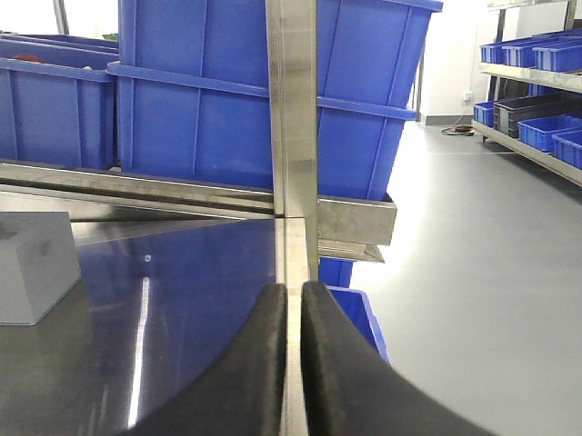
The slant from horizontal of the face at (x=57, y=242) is 88 deg.
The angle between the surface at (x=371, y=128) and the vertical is 3 deg.
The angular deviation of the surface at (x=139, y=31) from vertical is 3 deg.
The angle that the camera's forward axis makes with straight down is 68 deg.
